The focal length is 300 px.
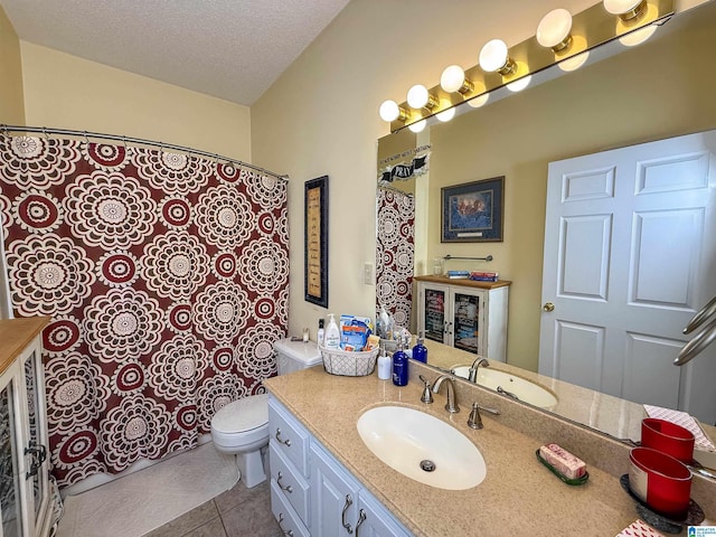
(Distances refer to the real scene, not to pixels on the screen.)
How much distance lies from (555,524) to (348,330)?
36.9 inches

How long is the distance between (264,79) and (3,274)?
1.96 meters

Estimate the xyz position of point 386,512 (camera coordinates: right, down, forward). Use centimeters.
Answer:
(7, 60, 74)

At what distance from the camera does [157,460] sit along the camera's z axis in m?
1.93

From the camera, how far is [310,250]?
2.06 meters

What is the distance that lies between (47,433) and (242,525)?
1068mm

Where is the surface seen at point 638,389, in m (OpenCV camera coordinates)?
(0.74, 0.32, 0.79)

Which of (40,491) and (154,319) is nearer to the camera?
(40,491)

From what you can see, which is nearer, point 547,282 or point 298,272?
point 547,282

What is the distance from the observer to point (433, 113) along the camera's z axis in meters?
1.26

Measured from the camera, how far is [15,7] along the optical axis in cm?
157

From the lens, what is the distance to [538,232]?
37.4 inches

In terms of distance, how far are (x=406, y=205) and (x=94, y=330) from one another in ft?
6.02

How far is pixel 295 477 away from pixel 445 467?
0.59 meters

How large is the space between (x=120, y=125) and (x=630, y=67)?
2850 mm

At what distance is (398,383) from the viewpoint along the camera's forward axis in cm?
127

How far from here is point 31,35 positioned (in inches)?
70.0

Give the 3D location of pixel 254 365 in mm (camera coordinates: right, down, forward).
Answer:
(-777, 726, 2234)

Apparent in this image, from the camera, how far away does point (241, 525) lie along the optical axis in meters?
1.51

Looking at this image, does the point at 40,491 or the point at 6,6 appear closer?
the point at 40,491

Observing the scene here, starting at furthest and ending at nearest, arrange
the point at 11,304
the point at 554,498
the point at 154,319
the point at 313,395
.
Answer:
the point at 154,319, the point at 11,304, the point at 313,395, the point at 554,498

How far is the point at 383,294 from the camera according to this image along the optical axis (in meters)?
1.52

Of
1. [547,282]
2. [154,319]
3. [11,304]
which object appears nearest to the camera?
[547,282]
